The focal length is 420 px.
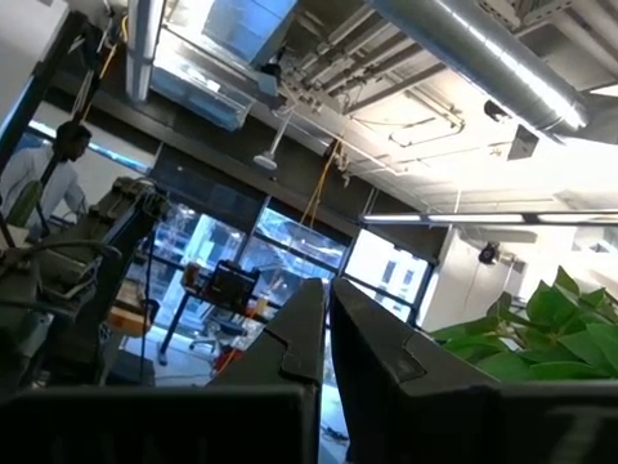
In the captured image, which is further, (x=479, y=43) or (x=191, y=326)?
(x=191, y=326)

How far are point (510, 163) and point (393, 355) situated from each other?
11.146 feet

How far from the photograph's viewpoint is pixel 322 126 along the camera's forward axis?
426.4 centimetres

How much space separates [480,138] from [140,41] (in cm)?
290.3

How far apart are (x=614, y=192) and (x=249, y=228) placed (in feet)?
11.347

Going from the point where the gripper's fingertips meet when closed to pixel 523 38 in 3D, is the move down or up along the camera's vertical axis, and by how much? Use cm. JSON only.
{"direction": "up", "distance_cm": 112.6}

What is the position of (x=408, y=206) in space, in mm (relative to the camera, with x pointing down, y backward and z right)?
(-314, -5287, 1240)

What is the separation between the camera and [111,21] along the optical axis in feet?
11.541

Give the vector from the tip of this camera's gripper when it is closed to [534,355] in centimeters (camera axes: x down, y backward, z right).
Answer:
(3.7, -7.9, 9.3)

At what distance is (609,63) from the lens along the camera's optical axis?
2.207 meters

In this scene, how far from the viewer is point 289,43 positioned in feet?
11.362

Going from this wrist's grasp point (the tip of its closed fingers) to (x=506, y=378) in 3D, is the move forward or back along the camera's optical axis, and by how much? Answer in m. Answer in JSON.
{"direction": "forward", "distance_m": 0.079}

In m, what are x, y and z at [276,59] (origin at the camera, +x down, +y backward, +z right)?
(-1.438, -3.494, -0.276)

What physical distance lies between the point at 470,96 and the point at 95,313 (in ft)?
10.481

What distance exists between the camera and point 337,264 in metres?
5.142

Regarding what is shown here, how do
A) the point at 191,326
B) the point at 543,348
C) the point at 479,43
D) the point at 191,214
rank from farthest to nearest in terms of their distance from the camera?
the point at 191,214 > the point at 191,326 > the point at 479,43 > the point at 543,348

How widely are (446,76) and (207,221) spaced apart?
2893 mm

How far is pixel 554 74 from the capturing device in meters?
2.213

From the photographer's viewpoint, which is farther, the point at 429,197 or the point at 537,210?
the point at 429,197

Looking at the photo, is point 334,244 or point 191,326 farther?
point 334,244

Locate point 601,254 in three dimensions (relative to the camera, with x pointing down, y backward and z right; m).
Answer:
(0.200, -3.777, 2.596)

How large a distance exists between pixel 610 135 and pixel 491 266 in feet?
9.934

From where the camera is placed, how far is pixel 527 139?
2.952 metres

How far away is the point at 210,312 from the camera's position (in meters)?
4.227

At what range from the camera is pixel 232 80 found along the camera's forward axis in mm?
3939

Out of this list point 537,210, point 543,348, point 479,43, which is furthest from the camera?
point 537,210

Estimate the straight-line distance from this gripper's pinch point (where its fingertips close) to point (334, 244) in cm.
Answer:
503.7
